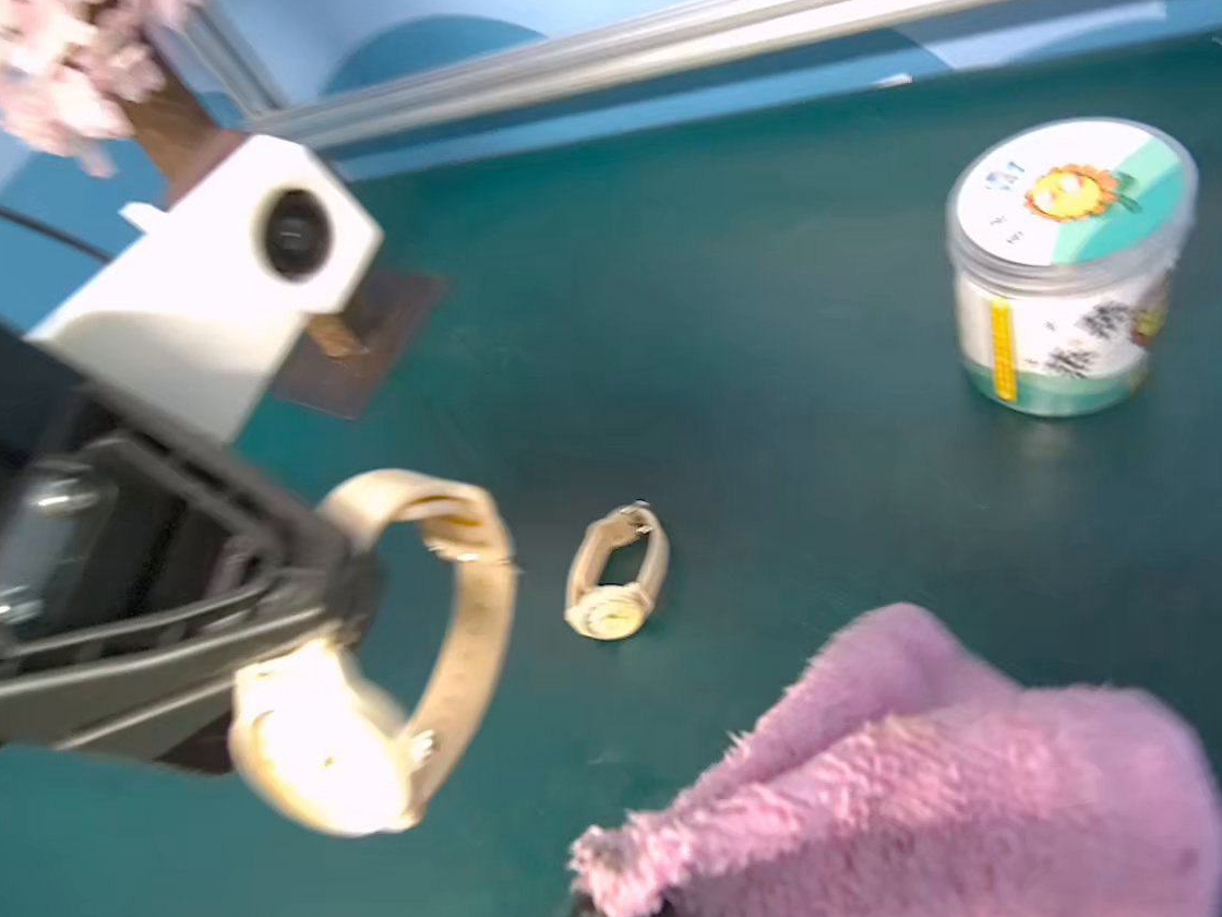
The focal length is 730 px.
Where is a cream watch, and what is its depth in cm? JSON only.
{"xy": [609, 611], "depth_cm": 37.0}
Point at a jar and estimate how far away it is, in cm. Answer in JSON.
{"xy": [1075, 202], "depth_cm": 29.7}
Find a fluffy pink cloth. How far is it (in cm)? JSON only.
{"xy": [907, 825], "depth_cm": 10.0}
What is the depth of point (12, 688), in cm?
13.1
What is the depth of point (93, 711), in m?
0.14
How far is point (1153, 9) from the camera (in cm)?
43.7
